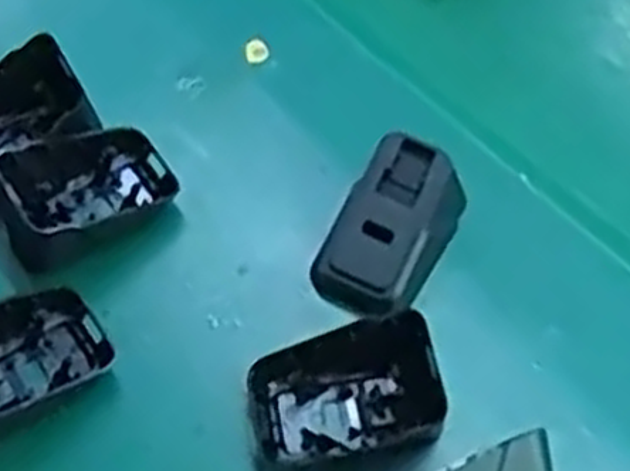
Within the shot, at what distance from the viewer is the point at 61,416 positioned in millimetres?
397

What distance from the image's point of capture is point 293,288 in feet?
1.397

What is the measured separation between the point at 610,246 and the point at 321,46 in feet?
0.506

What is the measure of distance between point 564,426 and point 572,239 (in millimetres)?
82

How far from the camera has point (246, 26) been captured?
1.591ft

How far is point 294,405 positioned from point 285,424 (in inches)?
0.41

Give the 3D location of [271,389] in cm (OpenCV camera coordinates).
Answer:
(-1.6, 5.7, 39.3)

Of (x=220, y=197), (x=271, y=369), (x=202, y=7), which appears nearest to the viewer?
(x=271, y=369)

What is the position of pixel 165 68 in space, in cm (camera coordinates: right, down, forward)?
(-6.7, -7.5, 46.7)

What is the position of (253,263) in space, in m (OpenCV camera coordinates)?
(-0.025, 0.011, 0.429)

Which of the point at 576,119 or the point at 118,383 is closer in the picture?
the point at 118,383

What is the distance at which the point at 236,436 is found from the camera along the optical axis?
0.398m

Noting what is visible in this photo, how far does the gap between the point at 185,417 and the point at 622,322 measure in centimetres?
17.2

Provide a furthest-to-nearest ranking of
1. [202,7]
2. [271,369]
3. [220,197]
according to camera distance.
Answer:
1. [202,7]
2. [220,197]
3. [271,369]

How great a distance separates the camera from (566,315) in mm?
419

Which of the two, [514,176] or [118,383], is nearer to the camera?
[118,383]

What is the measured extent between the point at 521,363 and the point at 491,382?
15 millimetres

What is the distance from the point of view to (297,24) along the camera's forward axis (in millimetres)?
492

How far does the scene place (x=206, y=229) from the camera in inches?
17.12

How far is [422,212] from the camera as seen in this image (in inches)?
16.05

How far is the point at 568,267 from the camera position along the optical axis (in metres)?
0.431

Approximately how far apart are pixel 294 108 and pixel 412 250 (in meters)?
0.098
